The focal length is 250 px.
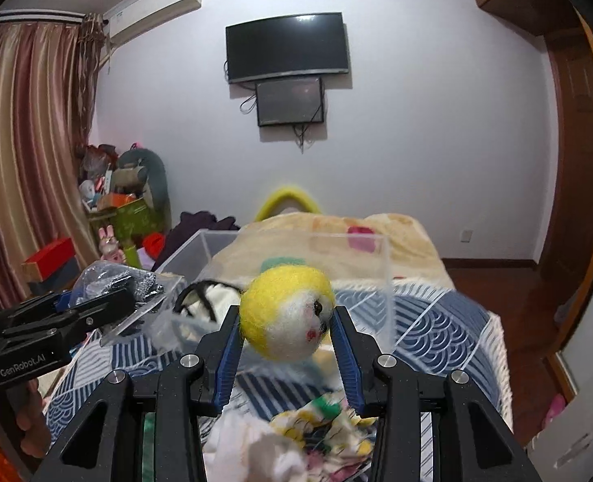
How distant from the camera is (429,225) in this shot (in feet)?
5.109

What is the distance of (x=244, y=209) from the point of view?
169.9cm

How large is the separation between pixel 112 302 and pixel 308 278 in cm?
12.6

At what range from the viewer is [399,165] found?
1434mm

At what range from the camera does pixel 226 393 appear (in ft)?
0.226

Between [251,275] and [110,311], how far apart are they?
0.775ft

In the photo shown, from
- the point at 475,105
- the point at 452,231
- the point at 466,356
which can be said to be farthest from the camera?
the point at 452,231

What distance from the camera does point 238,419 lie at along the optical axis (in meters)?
0.141

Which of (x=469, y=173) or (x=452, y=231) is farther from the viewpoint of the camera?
(x=452, y=231)

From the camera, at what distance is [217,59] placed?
1278 mm

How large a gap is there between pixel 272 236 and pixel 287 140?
1.310 metres

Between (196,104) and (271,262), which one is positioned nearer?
(271,262)

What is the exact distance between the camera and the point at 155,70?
1.318 meters

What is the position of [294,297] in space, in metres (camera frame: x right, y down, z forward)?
(-0.001, 0.023, 0.102)

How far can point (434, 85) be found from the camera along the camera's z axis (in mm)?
1172

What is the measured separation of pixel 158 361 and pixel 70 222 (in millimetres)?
1735

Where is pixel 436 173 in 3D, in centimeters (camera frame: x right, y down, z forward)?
(90.6, -44.5, 140.8)

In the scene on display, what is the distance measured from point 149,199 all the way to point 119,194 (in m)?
0.240

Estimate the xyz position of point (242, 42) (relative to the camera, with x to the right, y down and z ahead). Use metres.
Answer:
(-0.314, -1.232, 1.170)

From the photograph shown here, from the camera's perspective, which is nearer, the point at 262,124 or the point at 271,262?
the point at 271,262

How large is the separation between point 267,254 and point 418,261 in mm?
552

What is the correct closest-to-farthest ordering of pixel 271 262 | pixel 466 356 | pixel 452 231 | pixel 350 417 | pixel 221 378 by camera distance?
pixel 221 378 < pixel 350 417 < pixel 466 356 < pixel 271 262 < pixel 452 231

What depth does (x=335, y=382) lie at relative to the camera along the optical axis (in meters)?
0.190
